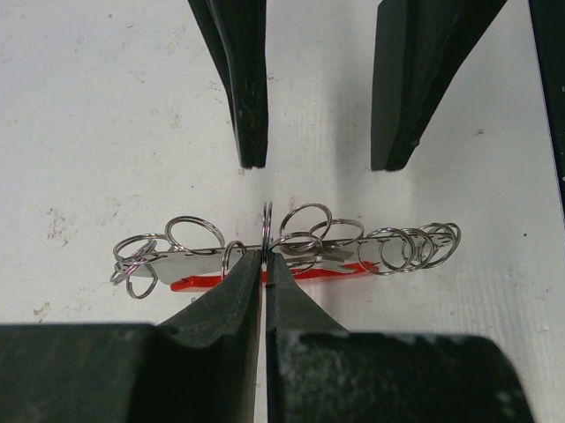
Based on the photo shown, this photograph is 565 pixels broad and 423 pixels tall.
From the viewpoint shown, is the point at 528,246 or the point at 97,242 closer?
the point at 528,246

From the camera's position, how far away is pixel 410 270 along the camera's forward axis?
0.732 feet

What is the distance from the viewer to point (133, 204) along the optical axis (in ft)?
0.95

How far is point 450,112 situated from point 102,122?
27.1 centimetres

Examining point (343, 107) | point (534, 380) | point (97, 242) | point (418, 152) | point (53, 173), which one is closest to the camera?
point (534, 380)

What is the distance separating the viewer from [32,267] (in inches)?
11.74

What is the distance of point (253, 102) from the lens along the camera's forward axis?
0.11 metres

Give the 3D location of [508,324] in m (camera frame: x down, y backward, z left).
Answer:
(0.061, -0.204, -0.121)

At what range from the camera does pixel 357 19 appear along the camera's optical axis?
0.28 m

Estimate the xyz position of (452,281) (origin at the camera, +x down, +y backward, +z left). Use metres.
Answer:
(0.040, -0.217, -0.097)

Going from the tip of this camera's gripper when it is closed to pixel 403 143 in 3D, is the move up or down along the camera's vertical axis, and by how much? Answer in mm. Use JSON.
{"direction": "up", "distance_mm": 41}

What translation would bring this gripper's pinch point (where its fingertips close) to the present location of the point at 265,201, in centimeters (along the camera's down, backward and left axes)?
(-2.6, -11.1, 0.5)

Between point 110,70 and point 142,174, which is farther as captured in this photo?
point 110,70

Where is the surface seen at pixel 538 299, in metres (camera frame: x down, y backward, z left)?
(0.047, -0.204, -0.138)

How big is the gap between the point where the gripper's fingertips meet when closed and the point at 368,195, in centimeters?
11.6

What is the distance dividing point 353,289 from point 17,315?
257mm

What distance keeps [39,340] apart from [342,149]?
0.24 meters

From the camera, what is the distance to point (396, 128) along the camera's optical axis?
125 millimetres

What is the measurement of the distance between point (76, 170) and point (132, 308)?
13.2 centimetres

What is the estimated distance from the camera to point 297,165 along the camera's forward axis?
0.861ft

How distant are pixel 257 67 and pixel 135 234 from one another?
0.21 meters

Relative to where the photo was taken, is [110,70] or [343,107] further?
[110,70]

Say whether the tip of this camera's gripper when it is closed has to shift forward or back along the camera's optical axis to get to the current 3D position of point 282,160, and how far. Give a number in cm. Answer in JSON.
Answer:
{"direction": "forward", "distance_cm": 11.7}

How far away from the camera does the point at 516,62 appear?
0.796 ft

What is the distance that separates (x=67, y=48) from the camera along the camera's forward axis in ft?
1.18

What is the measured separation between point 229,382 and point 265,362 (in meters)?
0.03

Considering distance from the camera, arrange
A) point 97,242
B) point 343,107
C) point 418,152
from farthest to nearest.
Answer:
1. point 97,242
2. point 343,107
3. point 418,152
